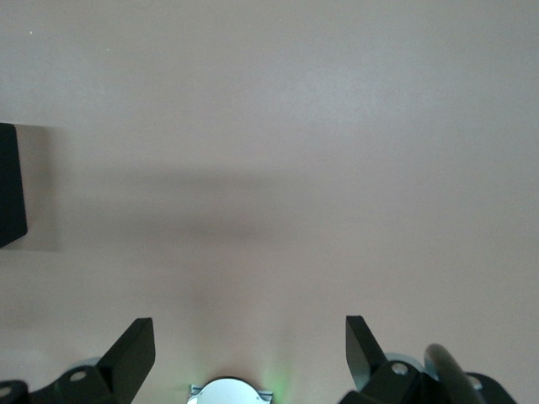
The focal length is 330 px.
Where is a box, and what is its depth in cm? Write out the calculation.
Location: (10, 185)
Edge pixels: (13, 125), (13, 241)
Size in pixels = 241 − 125 = 116 px
Actual size ≈ 21.8 cm
Distance = focal length × actual size / size in pixels = 330 × 21.8 / 116 = 62.0 cm
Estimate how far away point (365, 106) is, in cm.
58.5
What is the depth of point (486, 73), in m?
0.565
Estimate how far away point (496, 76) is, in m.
0.565
